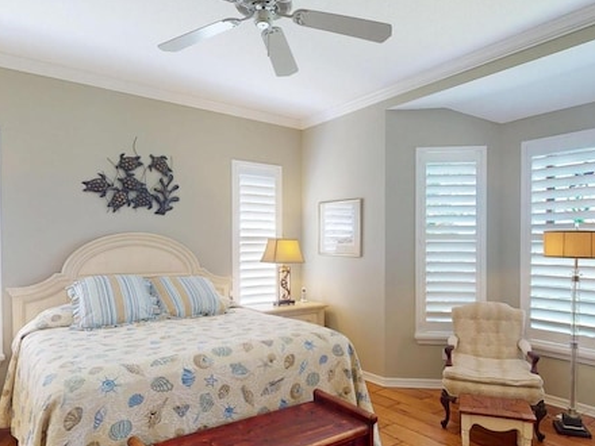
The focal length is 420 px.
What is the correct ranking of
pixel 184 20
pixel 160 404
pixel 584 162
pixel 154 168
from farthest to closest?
pixel 154 168
pixel 584 162
pixel 184 20
pixel 160 404

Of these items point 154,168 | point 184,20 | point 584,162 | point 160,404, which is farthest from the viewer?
point 154,168

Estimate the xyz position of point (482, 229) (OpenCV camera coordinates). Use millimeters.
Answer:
(1746, 63, 3941)

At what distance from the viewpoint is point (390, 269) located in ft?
13.3

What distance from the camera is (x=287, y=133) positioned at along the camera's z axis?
16.4 feet

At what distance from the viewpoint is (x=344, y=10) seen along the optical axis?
107 inches

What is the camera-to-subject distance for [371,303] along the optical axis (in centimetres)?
416

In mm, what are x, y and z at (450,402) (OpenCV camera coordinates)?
(1223, 1426, 3236)

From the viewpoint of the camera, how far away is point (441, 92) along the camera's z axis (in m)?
3.57

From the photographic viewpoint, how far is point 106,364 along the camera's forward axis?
2069 mm

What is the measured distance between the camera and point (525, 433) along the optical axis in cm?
251

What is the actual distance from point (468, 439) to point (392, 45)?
110 inches

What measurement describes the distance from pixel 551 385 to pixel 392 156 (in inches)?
98.1

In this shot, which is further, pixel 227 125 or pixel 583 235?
pixel 227 125

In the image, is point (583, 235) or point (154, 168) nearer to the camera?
point (583, 235)

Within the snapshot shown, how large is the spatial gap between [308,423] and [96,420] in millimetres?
1026

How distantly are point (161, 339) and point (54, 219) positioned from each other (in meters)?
1.70

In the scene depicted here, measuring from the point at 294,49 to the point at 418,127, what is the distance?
149cm

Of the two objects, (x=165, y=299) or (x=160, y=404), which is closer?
(x=160, y=404)

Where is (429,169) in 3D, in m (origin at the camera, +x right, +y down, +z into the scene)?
(1.27, -0.50, 4.06)

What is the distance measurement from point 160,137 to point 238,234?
122 centimetres

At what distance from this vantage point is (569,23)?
8.80ft

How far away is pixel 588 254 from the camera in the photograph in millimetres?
2920
